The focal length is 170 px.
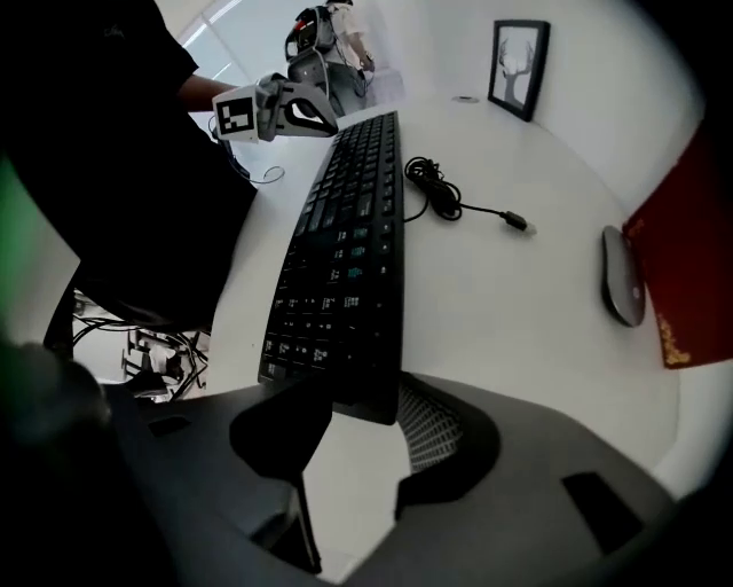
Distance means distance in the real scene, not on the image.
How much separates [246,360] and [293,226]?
176 mm

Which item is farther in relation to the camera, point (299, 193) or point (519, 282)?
point (299, 193)

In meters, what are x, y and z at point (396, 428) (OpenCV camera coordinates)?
(0.020, 0.096, 0.101)

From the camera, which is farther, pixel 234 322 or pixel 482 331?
pixel 234 322

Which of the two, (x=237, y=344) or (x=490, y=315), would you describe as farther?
(x=237, y=344)

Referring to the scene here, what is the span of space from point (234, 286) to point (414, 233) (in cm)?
24.8

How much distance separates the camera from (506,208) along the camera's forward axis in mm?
133

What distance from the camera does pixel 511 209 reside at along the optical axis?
0.131 metres

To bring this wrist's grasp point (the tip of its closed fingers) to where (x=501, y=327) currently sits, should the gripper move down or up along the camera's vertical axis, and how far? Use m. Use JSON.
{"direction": "up", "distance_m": 0.027}

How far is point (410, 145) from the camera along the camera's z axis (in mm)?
213

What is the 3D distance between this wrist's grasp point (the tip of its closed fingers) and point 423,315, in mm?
62

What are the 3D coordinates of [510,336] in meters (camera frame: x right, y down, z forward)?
(0.101, 0.032, 0.100)

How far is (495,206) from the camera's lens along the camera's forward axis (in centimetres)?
13.7

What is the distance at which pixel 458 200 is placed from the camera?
0.485 feet

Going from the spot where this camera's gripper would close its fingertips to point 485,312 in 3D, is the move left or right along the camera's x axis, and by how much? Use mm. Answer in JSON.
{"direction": "right", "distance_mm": 93}

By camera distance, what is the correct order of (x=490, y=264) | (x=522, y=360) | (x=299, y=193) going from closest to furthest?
(x=522, y=360) → (x=490, y=264) → (x=299, y=193)

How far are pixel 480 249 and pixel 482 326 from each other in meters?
0.065

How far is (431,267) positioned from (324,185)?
5.69 inches

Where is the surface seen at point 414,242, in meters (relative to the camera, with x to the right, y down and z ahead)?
(0.042, -0.044, 0.150)

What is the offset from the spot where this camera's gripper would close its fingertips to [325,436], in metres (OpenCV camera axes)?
(-0.026, 0.063, 0.005)

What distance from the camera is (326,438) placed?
0.363 ft

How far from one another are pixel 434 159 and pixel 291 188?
0.234m

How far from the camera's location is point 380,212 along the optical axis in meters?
0.137

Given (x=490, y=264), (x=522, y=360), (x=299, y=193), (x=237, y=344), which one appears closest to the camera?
(x=522, y=360)

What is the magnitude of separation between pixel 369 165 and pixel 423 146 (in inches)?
4.75

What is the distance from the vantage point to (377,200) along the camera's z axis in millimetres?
141

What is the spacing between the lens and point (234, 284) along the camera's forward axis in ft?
0.704
